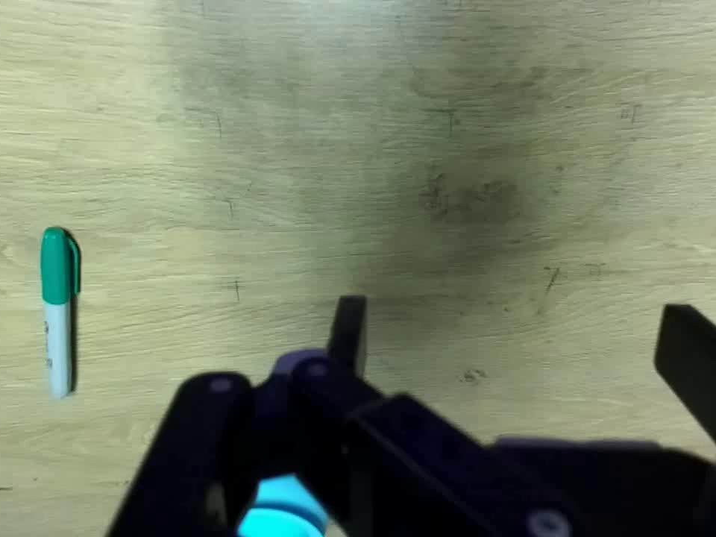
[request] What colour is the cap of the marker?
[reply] Green
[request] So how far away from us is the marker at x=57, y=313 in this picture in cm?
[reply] 39.5 centimeters
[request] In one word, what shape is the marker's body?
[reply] Cylindrical
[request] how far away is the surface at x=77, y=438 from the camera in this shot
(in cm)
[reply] 46.5 centimeters
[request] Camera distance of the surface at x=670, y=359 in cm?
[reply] 14.7 centimeters
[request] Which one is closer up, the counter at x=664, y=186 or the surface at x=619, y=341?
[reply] the counter at x=664, y=186
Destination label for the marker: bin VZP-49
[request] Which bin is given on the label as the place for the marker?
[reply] The marker should go in bin VZP-49.
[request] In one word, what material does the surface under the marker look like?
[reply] Wood
